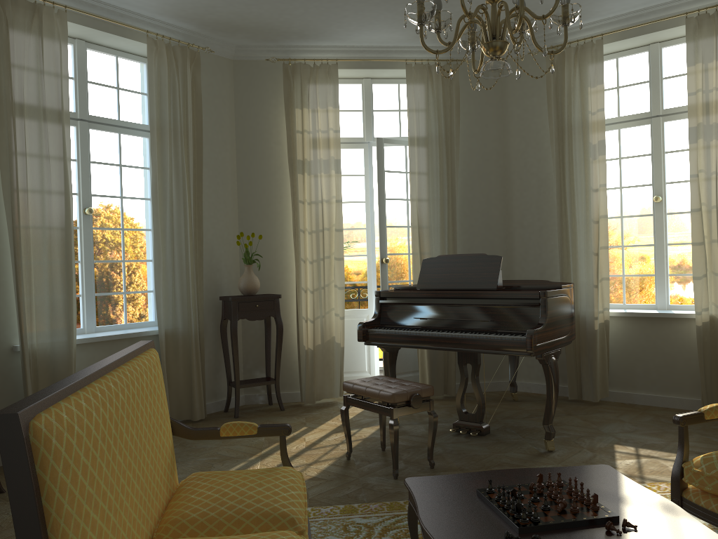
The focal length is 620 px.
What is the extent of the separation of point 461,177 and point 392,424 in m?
3.36

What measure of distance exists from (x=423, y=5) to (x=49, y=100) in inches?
135

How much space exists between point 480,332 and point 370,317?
2.34m

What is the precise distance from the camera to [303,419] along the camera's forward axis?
5623mm

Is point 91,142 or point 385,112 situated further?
point 385,112

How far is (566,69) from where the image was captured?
19.6ft

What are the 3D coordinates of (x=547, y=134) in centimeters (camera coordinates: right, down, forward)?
(191, -136, 629)

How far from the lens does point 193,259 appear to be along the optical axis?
5638 millimetres

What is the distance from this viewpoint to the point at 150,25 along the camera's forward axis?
5.50 m

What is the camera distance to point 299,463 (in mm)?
4360

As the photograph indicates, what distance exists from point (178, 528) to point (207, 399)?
13.4ft

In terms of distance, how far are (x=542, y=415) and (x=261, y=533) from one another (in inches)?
161

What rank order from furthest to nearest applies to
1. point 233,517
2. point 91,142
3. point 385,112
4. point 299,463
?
1. point 385,112
2. point 91,142
3. point 299,463
4. point 233,517

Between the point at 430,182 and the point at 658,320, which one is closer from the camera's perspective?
the point at 658,320

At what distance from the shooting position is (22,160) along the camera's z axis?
14.8 feet

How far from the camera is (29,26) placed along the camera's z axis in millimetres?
4581

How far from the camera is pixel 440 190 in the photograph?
637 cm

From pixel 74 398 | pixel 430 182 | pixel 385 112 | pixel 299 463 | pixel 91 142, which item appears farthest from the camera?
pixel 385 112

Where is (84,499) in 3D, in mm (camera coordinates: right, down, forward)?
(-655, 548, 1483)

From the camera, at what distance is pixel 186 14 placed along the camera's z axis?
213 inches

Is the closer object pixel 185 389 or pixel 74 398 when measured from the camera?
pixel 74 398

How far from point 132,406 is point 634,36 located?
5.61 m

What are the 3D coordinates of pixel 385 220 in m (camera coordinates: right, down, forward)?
(0.27, -0.51, 6.47)
